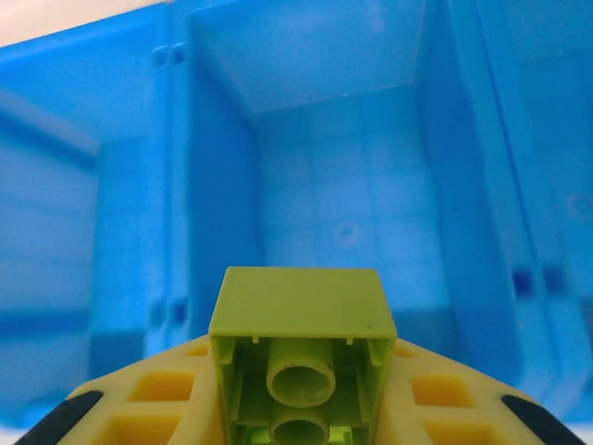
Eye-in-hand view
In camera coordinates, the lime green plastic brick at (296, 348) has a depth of 0.068m.
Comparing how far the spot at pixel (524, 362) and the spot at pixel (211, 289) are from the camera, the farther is the spot at pixel (211, 289).
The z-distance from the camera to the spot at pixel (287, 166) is 0.281m.
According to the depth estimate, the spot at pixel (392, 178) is 0.262m from the camera.
